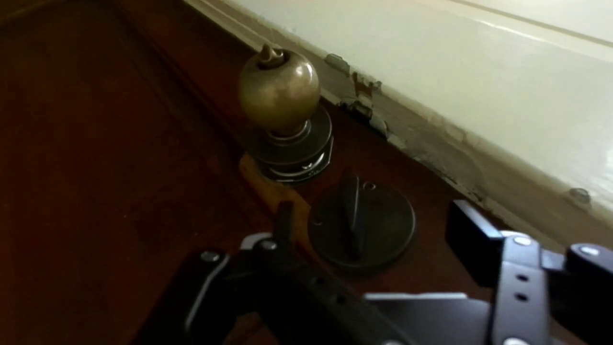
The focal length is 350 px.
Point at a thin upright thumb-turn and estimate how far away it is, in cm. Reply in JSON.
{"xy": [353, 211], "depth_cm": 18.8}
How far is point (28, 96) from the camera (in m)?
0.45
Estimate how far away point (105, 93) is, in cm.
42.1
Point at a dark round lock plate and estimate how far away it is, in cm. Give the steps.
Position in the image: (386, 230)
Opposite edges: (315, 202), (406, 247)
Span in pixels = √((406 − 315)² + (247 − 202)²) = 102 px
Actual span ≈ 6.2 cm
Distance = focal length × actual span / span in pixels = 350 × 6.2 / 102 = 21.3 cm
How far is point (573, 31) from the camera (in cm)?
28.3
